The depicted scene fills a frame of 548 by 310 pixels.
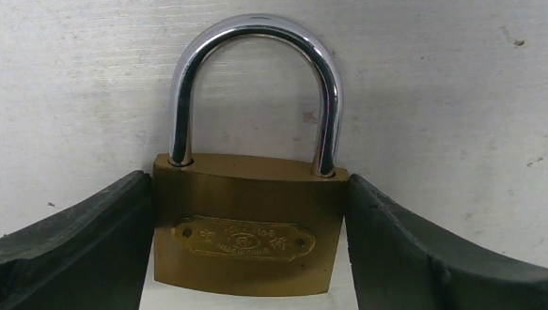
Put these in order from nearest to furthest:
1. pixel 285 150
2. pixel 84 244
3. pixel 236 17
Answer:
1. pixel 84 244
2. pixel 236 17
3. pixel 285 150

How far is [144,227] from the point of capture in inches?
5.11

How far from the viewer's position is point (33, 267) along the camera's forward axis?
6.9 cm

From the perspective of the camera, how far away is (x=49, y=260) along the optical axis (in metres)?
0.074

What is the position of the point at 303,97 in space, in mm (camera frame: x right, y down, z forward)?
(10, -20, 139)

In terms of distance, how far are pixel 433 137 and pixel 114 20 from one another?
11.6cm

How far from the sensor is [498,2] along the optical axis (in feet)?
0.413

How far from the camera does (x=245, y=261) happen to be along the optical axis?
0.151 meters

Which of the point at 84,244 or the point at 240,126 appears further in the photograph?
the point at 240,126

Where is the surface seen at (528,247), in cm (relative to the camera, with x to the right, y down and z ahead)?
(10.3, 3.7, 16.8)

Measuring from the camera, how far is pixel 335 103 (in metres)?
0.133

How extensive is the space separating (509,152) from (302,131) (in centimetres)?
7.6

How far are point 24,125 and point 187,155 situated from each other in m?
0.060

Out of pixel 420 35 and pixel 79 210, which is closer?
pixel 79 210

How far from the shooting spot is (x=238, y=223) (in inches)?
5.61

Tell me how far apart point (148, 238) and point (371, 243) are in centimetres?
7.2

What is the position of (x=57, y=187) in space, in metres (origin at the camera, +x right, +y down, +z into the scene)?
(-0.083, 0.012, 0.153)

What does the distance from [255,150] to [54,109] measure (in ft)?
0.236

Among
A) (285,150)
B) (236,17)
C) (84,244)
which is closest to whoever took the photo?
(84,244)

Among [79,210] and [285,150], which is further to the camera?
[285,150]

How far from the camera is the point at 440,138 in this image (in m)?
0.146

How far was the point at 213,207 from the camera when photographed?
140mm

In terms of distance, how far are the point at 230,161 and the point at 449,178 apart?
8.1 cm
